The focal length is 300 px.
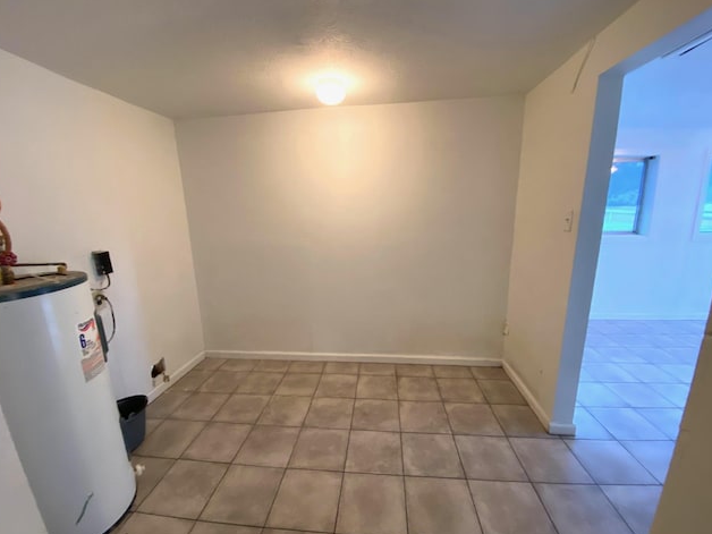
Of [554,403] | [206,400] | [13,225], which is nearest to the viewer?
[13,225]

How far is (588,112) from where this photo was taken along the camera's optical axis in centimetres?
158

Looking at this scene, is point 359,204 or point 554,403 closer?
point 554,403

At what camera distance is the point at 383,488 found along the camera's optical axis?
5.17ft

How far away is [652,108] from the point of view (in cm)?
303

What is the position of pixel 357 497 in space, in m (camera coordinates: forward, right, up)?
(1.52, 0.01, -1.18)

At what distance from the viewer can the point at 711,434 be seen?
68 centimetres

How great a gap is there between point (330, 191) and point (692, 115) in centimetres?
387

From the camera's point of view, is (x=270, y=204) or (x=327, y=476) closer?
(x=327, y=476)

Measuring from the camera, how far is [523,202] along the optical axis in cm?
236

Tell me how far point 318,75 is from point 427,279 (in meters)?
1.77

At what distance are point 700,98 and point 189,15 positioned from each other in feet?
13.3

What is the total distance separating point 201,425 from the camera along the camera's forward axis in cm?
208

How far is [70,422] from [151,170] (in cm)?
187

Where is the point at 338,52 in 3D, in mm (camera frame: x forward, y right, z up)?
(1600, -95, 1138)

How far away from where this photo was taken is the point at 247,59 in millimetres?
1640

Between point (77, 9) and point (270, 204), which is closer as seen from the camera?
point (77, 9)

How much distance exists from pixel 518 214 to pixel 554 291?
796mm

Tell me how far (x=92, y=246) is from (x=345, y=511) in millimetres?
2145

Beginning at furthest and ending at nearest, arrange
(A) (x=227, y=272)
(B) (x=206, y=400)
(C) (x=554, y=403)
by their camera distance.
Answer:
1. (A) (x=227, y=272)
2. (B) (x=206, y=400)
3. (C) (x=554, y=403)

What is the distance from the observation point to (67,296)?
1.19m

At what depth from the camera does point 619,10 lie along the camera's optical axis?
1.31 m

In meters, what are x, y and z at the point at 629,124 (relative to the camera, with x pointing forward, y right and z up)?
(3.46, 3.13, 1.63)
